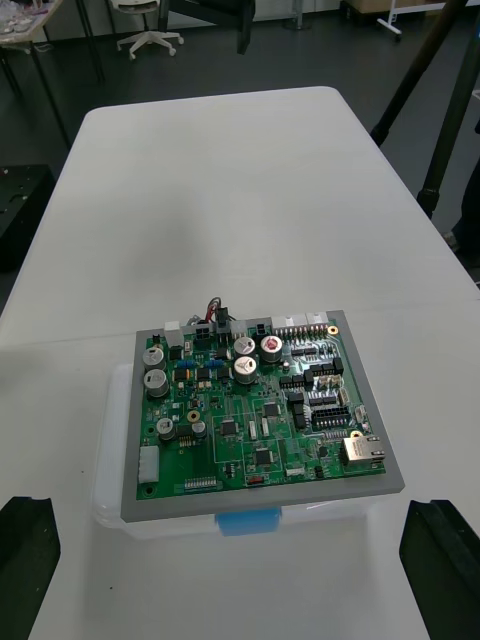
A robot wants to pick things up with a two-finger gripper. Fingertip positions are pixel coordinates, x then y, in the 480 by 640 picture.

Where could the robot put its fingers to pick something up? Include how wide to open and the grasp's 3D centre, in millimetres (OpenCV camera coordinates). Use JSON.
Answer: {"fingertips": [[353, 428], [367, 481]], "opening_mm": 38, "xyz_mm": [88, 92, 272]}

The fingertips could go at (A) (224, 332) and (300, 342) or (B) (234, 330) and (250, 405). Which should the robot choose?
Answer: B

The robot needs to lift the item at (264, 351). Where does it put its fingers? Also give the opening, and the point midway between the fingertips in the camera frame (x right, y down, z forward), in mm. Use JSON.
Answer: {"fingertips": [[222, 364], [295, 363]], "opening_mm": 60, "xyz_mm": [20, 35, 324]}

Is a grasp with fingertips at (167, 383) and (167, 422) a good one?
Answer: No

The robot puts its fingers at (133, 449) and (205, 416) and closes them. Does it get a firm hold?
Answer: No

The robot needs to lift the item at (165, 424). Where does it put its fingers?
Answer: [[170, 410], [172, 453]]

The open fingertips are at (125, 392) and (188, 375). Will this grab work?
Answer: Yes

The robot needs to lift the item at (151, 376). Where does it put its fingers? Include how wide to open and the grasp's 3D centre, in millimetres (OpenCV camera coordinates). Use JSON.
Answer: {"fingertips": [[121, 385], [195, 390]], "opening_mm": 61, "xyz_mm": [-61, 54, 316]}

